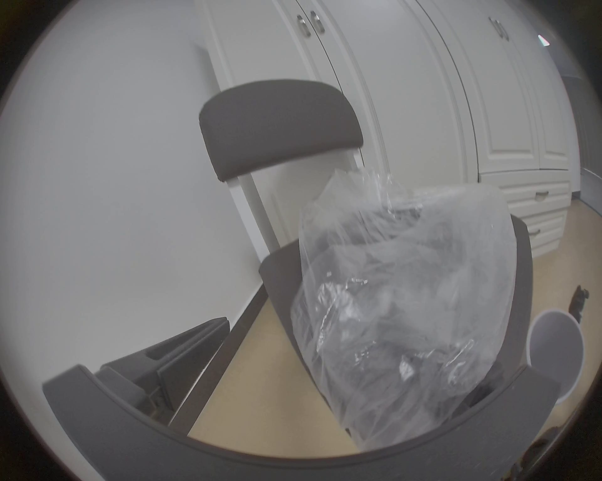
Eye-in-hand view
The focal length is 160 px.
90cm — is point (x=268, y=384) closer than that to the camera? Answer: yes
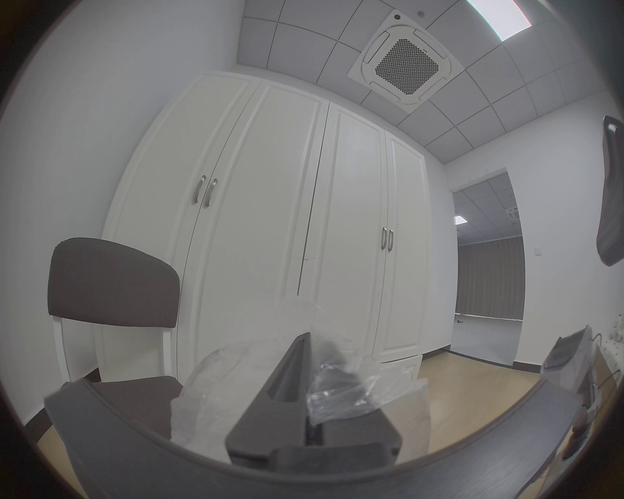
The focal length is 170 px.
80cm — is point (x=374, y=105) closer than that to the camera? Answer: no
